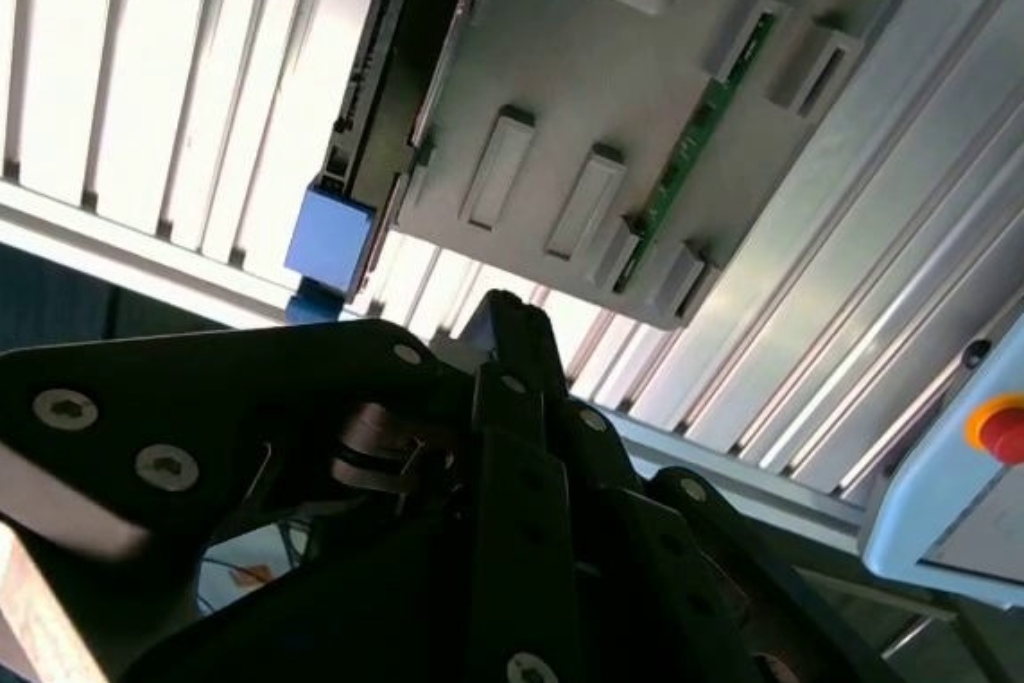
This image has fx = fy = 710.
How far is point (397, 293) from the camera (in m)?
0.393
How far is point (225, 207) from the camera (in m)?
0.370
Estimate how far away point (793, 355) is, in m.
0.404
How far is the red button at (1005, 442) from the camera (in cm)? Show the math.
True size ≈ 2.8 cm
Edge pixels: (1005, 409), (1005, 463)
Size in the image = 463 − 409 = 54 px
Depth = focal length × true size ÷ size in the image = 710 × 2.8 ÷ 54 = 36.8 cm
